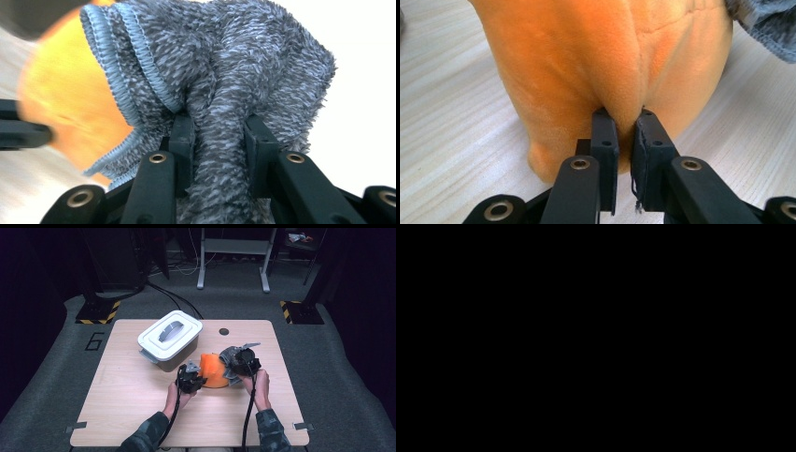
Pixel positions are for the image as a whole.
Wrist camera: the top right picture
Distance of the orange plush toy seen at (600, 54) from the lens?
Around 82 millimetres.
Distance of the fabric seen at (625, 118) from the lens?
Around 93 millimetres.
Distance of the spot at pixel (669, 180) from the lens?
Around 70 millimetres.
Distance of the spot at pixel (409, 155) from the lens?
Around 141 millimetres.
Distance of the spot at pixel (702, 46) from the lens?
Around 123 millimetres.
